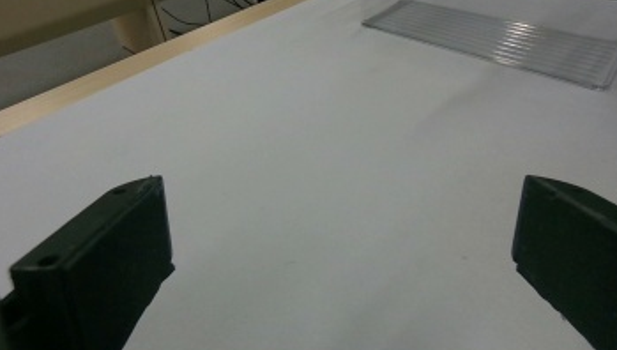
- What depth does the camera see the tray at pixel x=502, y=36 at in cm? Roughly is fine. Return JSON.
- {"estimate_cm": 37}
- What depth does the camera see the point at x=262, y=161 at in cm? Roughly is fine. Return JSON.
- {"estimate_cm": 28}
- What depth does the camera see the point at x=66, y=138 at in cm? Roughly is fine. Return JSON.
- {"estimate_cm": 32}
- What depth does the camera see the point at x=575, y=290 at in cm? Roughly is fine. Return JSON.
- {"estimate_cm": 8}
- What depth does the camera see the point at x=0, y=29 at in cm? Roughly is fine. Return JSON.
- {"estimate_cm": 129}
